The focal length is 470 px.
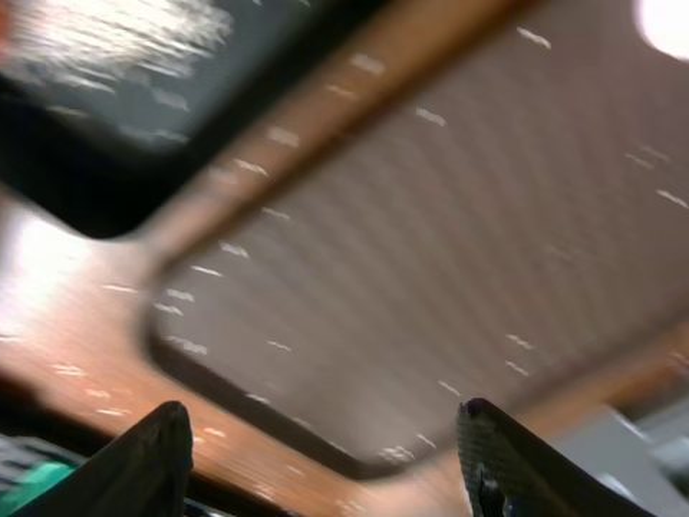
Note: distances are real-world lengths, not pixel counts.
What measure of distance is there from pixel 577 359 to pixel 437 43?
0.976ft

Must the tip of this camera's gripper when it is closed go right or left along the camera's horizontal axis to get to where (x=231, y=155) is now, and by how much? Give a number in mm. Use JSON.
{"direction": "left", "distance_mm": 49}

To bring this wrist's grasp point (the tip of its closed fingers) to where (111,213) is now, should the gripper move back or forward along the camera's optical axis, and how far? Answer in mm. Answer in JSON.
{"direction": "forward", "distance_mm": 99}

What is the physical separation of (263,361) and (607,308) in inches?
10.24

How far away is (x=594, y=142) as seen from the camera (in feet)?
0.866

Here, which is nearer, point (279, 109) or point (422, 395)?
point (279, 109)

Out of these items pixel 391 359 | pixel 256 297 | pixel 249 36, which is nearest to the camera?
pixel 249 36

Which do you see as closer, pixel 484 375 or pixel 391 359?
pixel 391 359

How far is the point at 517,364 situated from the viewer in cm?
37.5

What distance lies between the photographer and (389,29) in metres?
0.203

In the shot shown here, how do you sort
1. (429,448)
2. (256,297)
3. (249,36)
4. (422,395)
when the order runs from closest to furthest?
(249,36), (256,297), (422,395), (429,448)

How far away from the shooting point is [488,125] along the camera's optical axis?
0.242 metres

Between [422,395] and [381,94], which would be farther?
[422,395]

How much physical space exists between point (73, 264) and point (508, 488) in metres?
0.235

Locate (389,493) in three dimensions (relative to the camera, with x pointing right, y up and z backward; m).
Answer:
(0.045, -0.235, -0.465)

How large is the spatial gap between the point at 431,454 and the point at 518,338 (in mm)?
153

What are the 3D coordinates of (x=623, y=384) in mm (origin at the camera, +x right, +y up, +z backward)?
(257, -116, -438)

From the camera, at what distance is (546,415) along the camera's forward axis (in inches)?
17.35

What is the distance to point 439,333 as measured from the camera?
331 mm

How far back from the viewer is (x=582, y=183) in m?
0.279

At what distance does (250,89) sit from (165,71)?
0.035 m

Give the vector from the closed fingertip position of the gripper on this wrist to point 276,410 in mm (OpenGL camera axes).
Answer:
(-45, -77, -245)

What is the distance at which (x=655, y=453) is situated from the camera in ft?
1.337

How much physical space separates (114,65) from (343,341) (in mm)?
207

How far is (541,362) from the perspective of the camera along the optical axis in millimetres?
383

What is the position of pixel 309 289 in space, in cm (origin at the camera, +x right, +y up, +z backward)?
(-2.1, -1.8, -27.8)

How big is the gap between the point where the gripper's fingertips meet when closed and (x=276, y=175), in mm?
158
